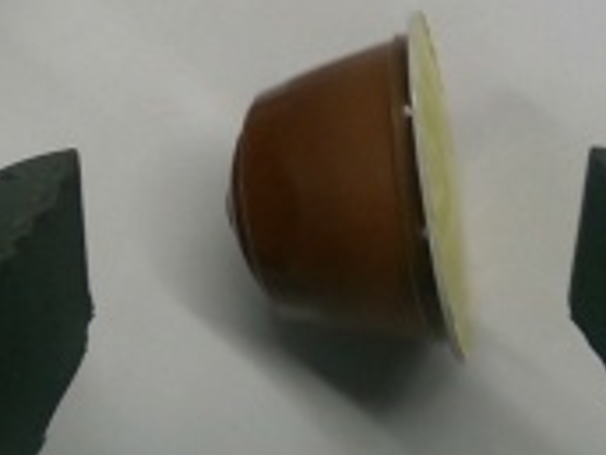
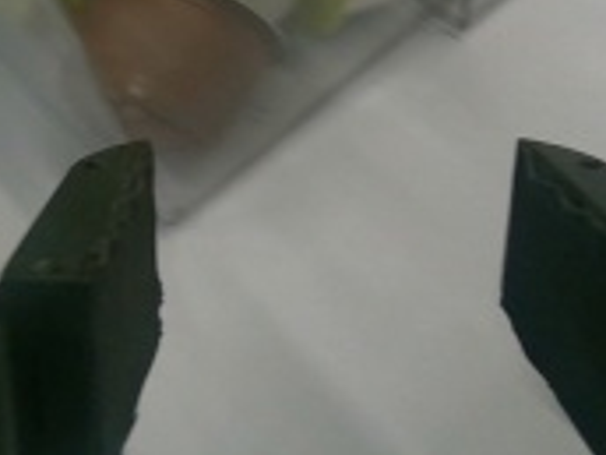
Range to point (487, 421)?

16.2 cm

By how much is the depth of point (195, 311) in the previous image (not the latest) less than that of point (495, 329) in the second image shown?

3.1 cm

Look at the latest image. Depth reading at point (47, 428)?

7.6 cm

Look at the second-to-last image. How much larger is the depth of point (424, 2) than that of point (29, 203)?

8.3 cm

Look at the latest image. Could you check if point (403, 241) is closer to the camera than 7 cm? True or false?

false

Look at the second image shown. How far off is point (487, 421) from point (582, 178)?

8.6 cm

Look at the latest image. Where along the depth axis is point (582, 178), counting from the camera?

8.9 cm

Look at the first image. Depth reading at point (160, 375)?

13.7 cm

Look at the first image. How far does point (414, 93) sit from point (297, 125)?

1.8 cm

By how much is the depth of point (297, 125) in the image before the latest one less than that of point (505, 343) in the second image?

5.7 cm

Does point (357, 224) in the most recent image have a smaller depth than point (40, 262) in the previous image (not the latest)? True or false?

false

